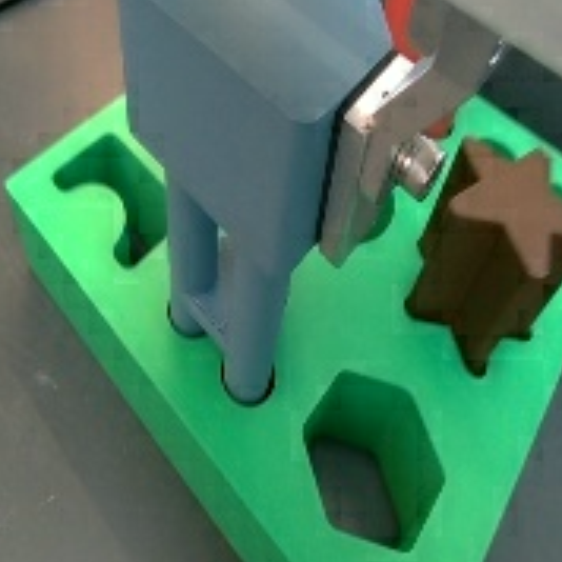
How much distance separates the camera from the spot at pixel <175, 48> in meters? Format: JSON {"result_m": 0.119}
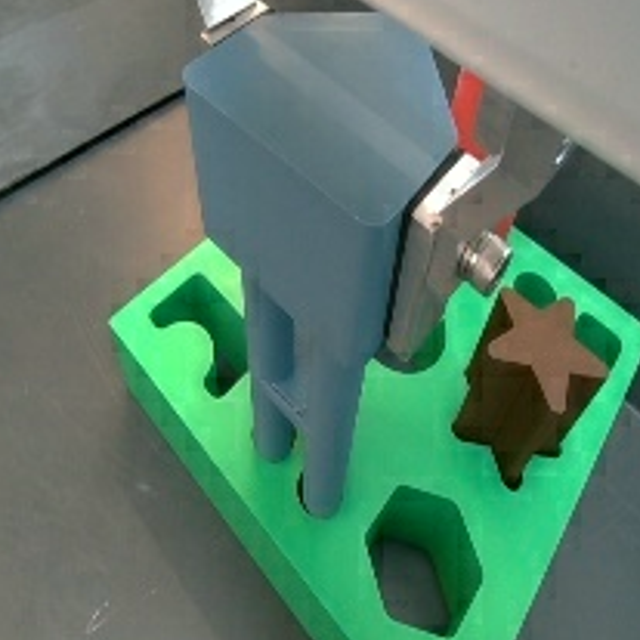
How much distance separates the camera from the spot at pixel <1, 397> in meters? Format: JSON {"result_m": 0.290}
